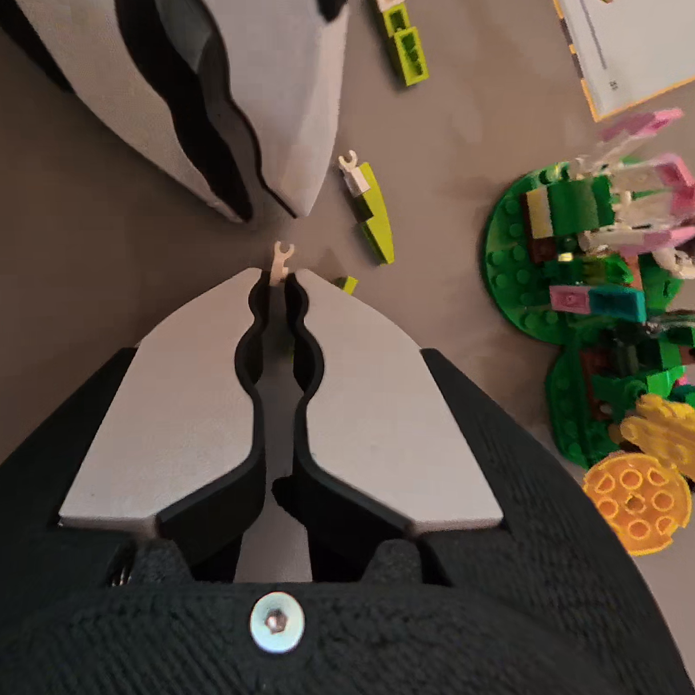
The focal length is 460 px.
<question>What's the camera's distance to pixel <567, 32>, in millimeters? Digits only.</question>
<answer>166</answer>
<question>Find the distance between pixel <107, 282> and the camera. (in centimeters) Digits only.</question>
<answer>13.4</answer>
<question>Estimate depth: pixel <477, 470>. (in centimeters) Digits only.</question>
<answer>7.7</answer>
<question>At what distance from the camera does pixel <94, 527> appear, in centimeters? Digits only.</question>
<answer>6.1</answer>
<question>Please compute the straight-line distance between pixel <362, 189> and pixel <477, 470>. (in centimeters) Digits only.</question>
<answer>9.8</answer>
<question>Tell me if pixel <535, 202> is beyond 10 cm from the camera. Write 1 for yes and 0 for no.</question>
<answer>1</answer>
